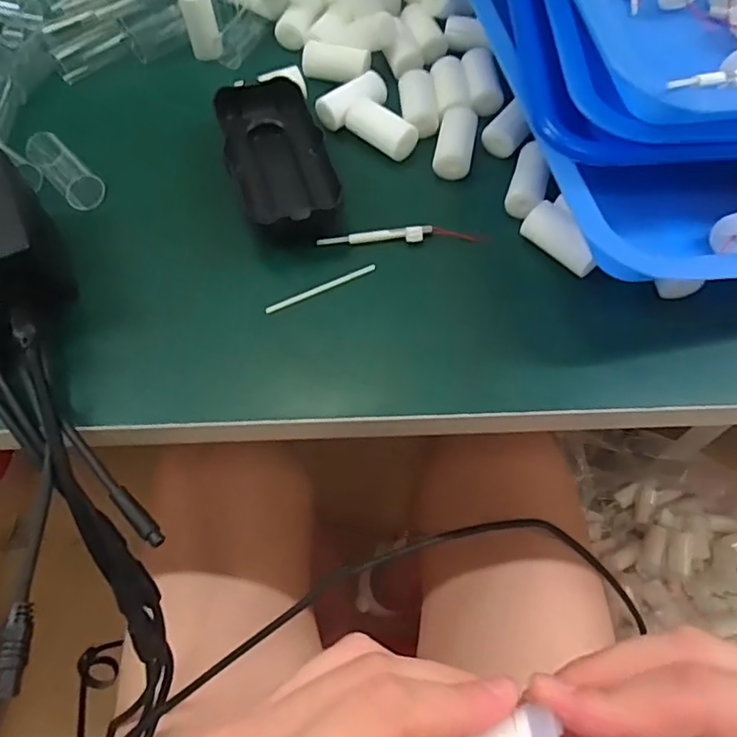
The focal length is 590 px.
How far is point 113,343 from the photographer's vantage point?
0.975 ft

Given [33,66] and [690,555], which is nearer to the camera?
[33,66]

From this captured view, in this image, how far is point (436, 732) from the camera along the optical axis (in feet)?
0.475

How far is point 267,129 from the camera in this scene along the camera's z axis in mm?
349

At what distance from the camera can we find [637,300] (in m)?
0.288

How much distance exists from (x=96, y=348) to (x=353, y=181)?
0.538ft

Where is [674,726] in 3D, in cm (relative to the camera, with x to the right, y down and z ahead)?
(7.6, 8.9, 14.6)

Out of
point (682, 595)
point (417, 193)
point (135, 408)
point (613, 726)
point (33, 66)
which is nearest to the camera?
point (613, 726)

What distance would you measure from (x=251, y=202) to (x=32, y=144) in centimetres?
13.6

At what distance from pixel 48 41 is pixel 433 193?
0.922 ft

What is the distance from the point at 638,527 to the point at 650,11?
518 mm

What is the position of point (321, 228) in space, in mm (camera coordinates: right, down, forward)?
(-25, -73, 308)

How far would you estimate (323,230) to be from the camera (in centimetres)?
30.8

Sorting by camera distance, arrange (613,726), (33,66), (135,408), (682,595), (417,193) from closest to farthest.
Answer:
(613,726)
(135,408)
(417,193)
(33,66)
(682,595)

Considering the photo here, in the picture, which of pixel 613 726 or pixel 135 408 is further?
pixel 135 408

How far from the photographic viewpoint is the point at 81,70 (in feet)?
1.269

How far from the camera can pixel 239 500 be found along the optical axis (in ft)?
1.397

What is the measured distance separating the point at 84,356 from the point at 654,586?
1.806 ft

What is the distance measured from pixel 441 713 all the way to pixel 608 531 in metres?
0.569

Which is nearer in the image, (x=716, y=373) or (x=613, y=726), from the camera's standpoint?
(x=613, y=726)

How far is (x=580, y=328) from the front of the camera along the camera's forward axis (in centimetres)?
29.9

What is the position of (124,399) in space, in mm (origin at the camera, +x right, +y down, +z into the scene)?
(-121, 15, 290)

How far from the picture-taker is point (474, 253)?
31.3cm
